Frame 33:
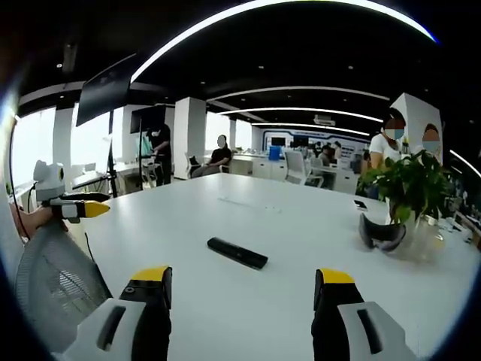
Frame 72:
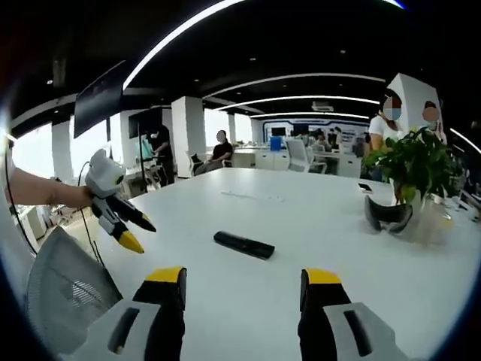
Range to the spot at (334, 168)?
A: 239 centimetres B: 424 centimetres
A

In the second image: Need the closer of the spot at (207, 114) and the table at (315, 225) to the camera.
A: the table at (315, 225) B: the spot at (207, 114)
A

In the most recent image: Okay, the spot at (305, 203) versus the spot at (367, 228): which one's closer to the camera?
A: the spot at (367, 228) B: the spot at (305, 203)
A

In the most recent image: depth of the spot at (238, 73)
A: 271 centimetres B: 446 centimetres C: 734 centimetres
A

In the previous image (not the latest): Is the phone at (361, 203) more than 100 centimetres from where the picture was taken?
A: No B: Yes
A

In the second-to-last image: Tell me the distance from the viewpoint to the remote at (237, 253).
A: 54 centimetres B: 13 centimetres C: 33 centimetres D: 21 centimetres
C

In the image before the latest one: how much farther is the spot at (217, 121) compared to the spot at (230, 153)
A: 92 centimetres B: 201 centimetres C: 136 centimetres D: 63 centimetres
B

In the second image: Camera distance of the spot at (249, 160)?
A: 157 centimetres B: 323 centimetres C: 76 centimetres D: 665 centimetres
B

